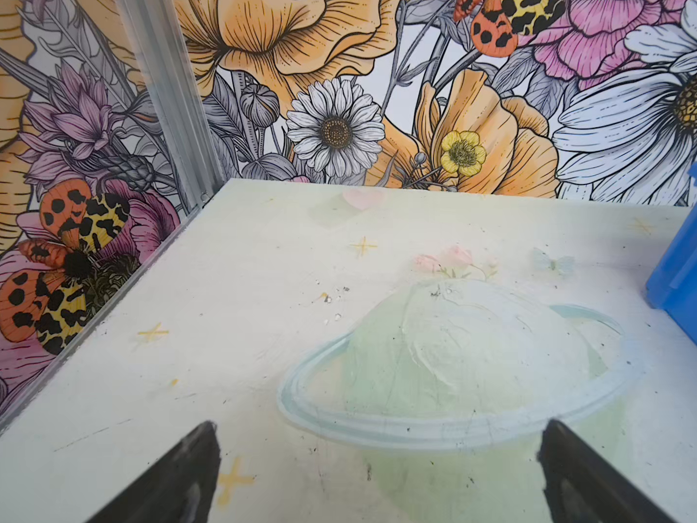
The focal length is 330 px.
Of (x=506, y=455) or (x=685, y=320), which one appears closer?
(x=506, y=455)

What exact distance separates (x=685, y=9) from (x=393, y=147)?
319 mm

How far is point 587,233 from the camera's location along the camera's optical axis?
1.125 feet

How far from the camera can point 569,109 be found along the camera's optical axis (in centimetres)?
35.9

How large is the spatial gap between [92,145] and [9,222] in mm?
99

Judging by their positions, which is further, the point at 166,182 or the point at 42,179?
the point at 166,182

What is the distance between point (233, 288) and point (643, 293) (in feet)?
1.24

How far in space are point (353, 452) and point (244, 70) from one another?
16.04 inches

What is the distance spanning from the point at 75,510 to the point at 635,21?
57.1cm

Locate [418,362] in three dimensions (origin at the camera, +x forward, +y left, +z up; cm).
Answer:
(24.3, -5.3, -7.0)

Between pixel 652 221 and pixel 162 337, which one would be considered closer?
pixel 162 337

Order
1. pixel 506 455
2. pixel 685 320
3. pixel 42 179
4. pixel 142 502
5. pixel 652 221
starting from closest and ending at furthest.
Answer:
pixel 142 502
pixel 506 455
pixel 685 320
pixel 42 179
pixel 652 221

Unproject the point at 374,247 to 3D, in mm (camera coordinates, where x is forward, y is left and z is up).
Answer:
(345, -29, 14)

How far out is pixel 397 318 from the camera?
0.27 metres

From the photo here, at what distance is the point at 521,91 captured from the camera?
360 millimetres

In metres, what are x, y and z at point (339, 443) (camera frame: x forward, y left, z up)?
(0.206, 0.004, -0.105)

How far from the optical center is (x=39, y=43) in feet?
0.95

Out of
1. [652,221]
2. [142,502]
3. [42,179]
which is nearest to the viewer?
[142,502]

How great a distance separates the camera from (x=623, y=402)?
0.21m

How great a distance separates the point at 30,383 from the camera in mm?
308

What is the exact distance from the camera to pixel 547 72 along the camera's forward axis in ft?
1.13

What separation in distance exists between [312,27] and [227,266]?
263 millimetres

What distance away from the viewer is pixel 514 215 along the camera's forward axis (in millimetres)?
377
